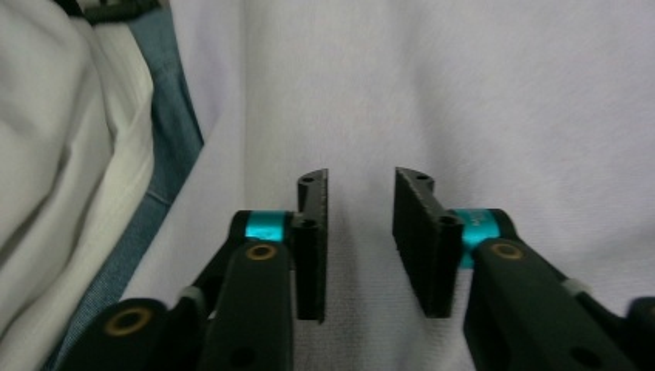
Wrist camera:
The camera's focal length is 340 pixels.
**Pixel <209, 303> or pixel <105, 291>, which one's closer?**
pixel <209, 303>

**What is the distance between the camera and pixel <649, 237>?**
11.0 centimetres

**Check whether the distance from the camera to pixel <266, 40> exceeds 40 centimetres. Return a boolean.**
false

